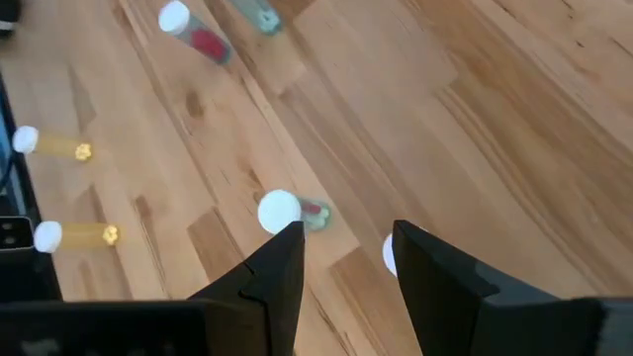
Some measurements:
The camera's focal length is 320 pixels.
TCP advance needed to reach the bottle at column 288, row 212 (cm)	7.6
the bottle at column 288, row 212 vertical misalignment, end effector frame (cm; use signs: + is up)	-3.0
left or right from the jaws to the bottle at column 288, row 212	left
